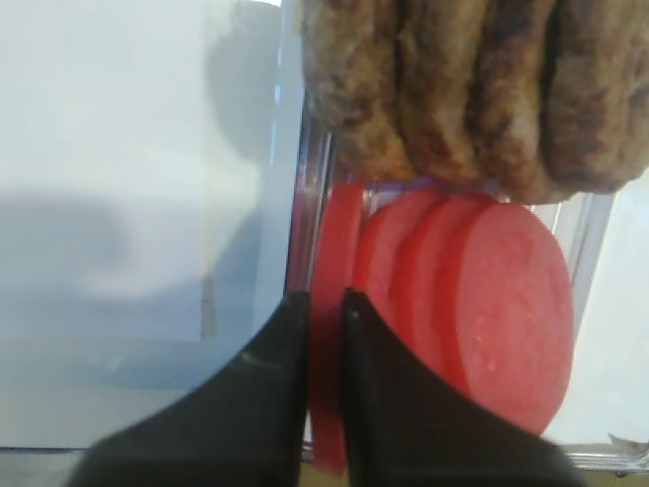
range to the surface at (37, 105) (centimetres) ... 16.1
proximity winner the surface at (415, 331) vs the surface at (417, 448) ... surface at (417, 448)
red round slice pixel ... (331, 245)
